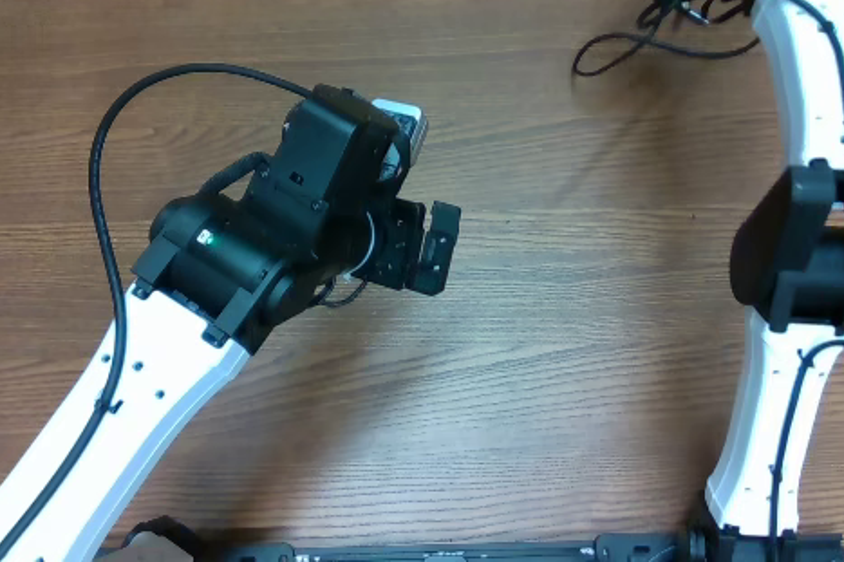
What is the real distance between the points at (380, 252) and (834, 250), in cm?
32.3
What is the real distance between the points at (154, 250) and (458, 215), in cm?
23.7
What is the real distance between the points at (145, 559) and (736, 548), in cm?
46.8
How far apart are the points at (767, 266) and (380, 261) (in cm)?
27.1
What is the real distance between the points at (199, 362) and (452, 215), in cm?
24.3
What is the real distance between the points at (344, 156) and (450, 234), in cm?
14.9
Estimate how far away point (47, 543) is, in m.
0.385
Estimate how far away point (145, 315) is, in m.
0.417
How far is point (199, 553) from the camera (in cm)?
67.9
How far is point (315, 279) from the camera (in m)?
0.467
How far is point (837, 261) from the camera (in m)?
0.584
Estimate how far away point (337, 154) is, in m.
0.461
